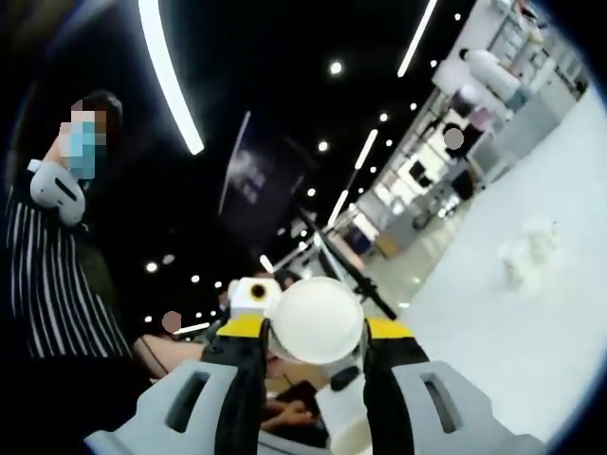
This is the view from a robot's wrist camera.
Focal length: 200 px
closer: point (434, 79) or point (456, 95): point (456, 95)
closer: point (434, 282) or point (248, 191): point (434, 282)
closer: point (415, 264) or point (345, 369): point (345, 369)
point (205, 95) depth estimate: 1.56 m
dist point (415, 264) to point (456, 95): 3.10 m
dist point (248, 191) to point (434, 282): 0.77 m
